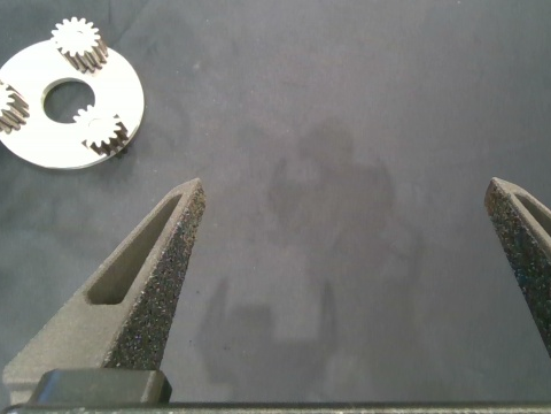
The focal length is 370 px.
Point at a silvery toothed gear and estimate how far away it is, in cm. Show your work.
Location: (71, 58)
Edges: (4, 144), (127, 61)
Size in pixels = sqrt((127 - 4)**2 + (144 - 61)**2) = 148 px
True size ~ 13.9 cm
Distance = focal length * true size / size in pixels = 370 * 13.9 / 148 = 34.8 cm
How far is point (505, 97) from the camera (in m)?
0.46
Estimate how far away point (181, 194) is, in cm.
11.2
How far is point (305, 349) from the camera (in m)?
0.35
